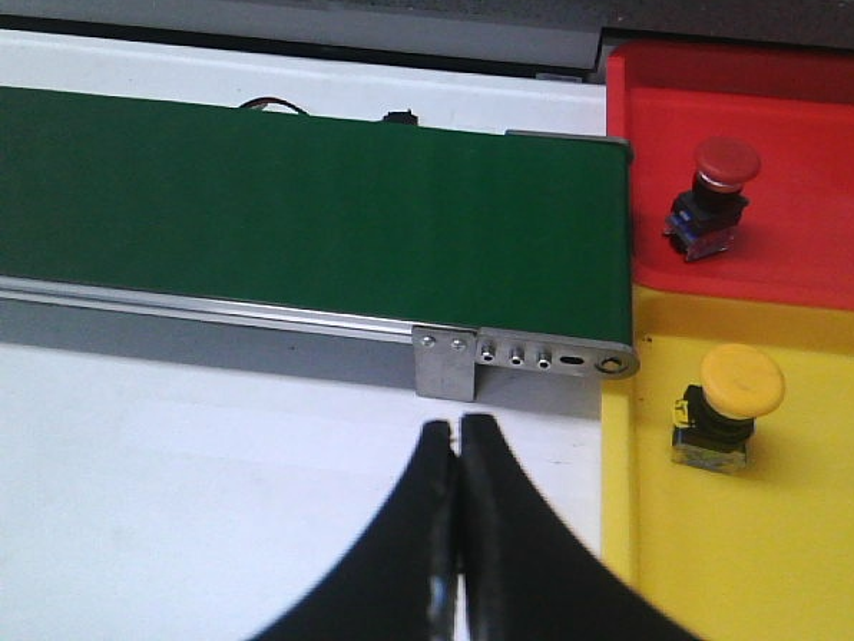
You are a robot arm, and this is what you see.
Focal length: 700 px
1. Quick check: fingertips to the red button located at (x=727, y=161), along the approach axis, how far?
About 0.31 meters.
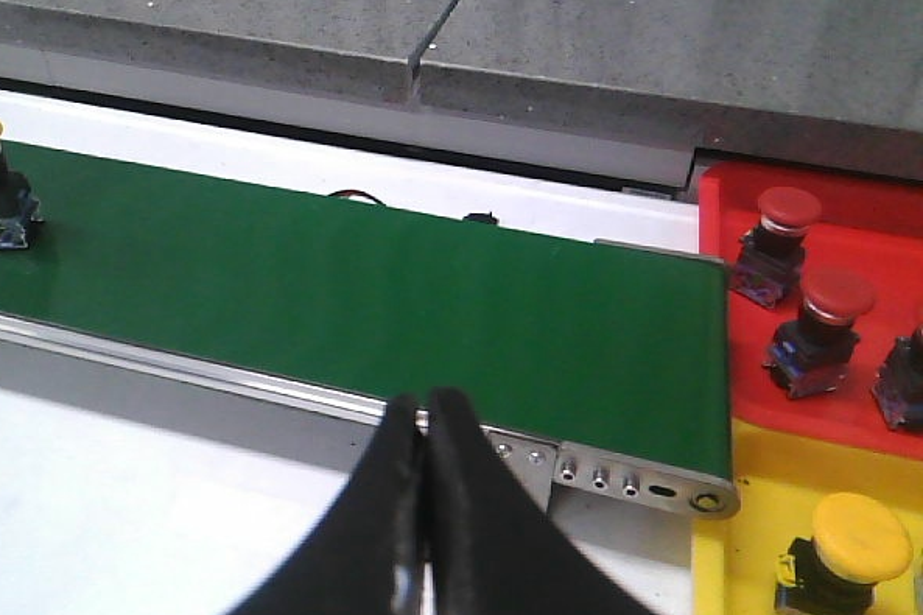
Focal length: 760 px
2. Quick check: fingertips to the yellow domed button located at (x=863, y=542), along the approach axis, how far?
About 0.15 meters.
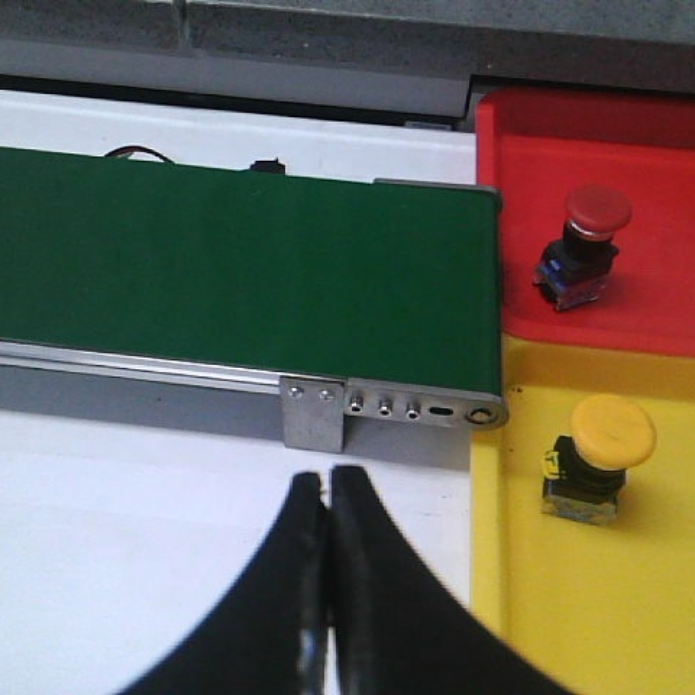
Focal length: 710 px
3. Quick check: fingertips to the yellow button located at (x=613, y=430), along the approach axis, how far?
About 0.19 meters.
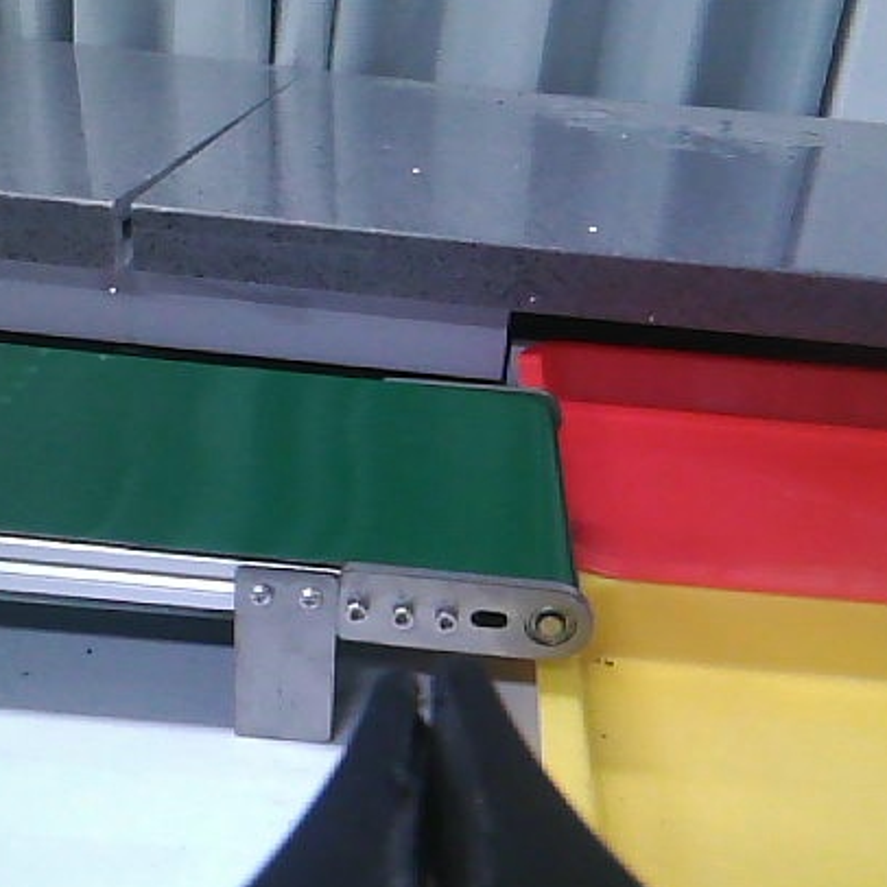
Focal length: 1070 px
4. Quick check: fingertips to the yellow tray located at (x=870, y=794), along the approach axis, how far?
About 0.20 meters.
